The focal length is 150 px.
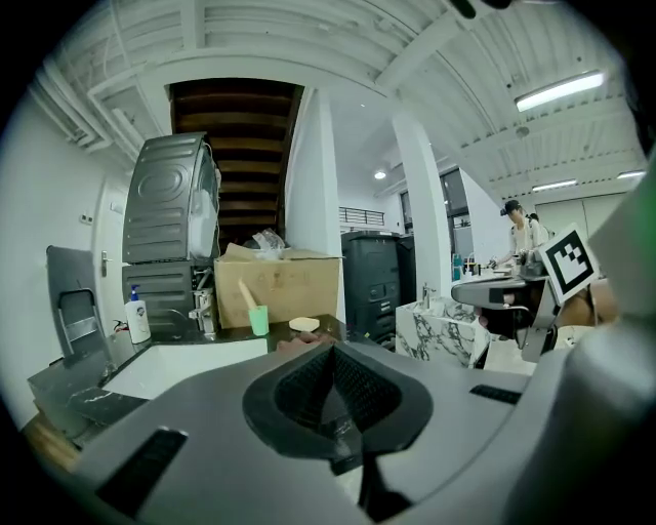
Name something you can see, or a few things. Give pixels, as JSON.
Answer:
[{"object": "towel", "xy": [297, 341]}]

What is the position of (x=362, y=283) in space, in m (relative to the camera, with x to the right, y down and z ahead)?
(0.243, 0.149, 1.173)

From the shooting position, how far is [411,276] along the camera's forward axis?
1489 mm

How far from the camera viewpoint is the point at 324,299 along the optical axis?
70.9cm

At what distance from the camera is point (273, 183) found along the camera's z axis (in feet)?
6.327

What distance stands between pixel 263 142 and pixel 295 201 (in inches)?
32.09

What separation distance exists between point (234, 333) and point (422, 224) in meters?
1.500

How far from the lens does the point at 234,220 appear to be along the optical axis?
6.964ft

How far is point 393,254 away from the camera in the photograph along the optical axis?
131.3cm

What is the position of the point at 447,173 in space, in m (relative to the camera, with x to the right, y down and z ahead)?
(4.942, -3.838, 5.122)

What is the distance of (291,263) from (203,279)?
0.634 meters

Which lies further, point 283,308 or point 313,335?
point 283,308

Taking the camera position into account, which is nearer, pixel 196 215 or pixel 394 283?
pixel 196 215

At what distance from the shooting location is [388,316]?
1.247 meters

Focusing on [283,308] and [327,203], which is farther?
[327,203]

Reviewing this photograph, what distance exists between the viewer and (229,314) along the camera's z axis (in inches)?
21.60

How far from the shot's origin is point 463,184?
171.58 inches

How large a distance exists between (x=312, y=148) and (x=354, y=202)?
631.2cm
